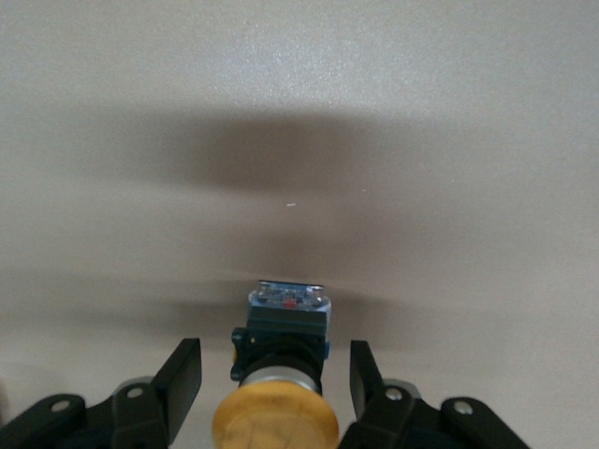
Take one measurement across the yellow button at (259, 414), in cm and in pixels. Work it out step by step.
True size ≈ 3.6 cm
Edge pixels: (215, 414), (334, 414)
Apparent size = 334 - 215 = 119 px
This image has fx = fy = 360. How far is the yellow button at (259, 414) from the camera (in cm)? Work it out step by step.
Distance = focal length · true size / apparent size = 360 · 3.6 / 119 = 10.9 cm
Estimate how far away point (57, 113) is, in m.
0.15
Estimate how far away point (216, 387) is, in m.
0.19
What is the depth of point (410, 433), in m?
0.10
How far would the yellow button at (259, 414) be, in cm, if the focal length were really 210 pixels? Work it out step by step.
Distance = focal length · true size / apparent size = 210 · 3.6 / 119 = 6.4 cm
